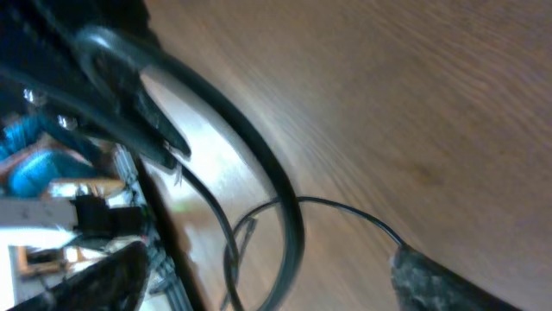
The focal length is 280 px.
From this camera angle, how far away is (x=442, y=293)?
7.0 centimetres

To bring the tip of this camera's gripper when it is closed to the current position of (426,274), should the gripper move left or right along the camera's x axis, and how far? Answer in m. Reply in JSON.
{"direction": "right", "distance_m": 0.042}

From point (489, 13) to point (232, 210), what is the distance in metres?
0.40

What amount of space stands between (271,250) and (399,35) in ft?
1.03

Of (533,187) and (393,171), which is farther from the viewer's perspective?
(393,171)

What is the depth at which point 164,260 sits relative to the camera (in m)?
0.51

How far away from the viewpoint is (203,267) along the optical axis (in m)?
0.48

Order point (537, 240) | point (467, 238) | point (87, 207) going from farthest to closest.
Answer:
point (87, 207)
point (467, 238)
point (537, 240)

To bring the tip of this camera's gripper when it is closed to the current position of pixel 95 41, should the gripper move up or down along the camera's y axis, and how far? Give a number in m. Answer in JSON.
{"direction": "up", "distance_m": 0.077}

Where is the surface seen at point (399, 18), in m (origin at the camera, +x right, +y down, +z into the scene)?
(0.141, -0.152, 0.310)

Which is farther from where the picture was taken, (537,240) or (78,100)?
(537,240)

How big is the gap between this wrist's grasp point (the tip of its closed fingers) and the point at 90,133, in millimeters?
101

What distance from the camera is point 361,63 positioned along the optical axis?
0.33 m

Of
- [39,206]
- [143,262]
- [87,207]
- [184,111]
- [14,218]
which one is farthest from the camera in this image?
[184,111]

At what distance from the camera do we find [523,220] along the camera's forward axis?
0.769 feet

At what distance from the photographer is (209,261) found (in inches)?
18.72

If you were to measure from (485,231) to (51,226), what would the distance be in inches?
21.25

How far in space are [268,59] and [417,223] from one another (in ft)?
0.98

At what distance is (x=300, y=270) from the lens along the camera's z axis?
1.190 ft

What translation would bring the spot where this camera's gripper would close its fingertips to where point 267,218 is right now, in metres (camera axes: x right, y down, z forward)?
(-0.008, 0.056, 0.308)

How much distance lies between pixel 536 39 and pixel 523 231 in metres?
0.16

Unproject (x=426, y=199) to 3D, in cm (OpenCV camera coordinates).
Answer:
(15.4, 4.5, 28.0)

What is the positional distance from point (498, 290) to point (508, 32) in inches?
9.00

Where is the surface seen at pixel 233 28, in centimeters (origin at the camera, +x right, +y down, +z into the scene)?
(-6.9, -21.8, 48.0)

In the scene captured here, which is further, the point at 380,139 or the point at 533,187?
the point at 380,139

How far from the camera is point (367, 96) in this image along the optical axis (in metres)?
0.33

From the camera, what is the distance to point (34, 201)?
40.5cm
